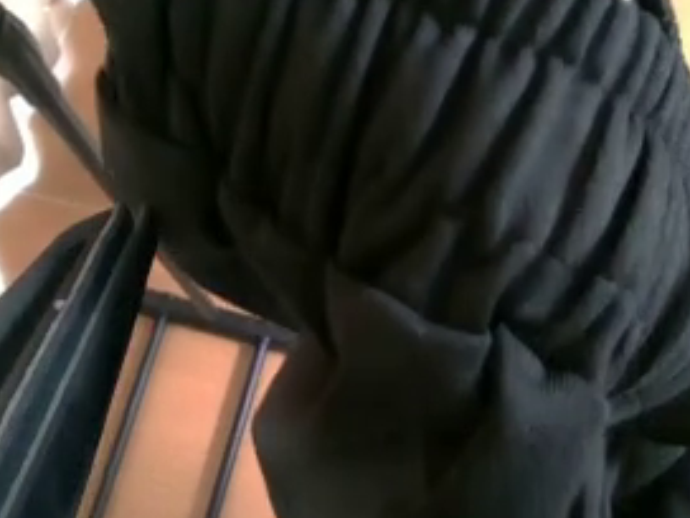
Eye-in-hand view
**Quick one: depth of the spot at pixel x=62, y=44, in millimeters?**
Approximately 1436 millimeters.

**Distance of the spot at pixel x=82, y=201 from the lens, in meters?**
Approximately 1.36 meters.

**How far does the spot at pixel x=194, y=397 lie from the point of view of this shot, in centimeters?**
Approximately 128 centimeters.

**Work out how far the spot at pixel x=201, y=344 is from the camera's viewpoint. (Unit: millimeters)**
Approximately 1301 millimeters.

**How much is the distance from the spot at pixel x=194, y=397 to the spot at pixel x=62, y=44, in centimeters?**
Approximately 65 centimeters.

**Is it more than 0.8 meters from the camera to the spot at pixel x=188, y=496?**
Yes.

